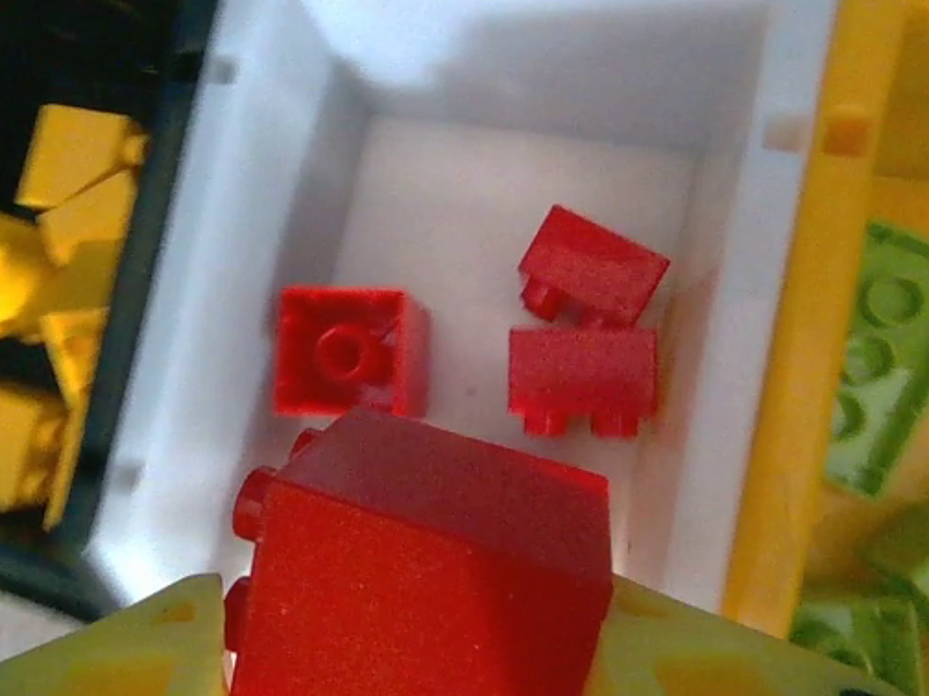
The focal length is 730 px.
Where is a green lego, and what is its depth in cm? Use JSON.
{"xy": [916, 287], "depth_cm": 17.6}
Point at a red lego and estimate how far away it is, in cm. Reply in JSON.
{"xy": [416, 613], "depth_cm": 7.8}
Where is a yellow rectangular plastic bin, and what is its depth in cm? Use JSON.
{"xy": [896, 143], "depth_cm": 16.9}
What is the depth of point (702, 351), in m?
0.13
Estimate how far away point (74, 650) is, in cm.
7.1
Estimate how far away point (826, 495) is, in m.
0.18
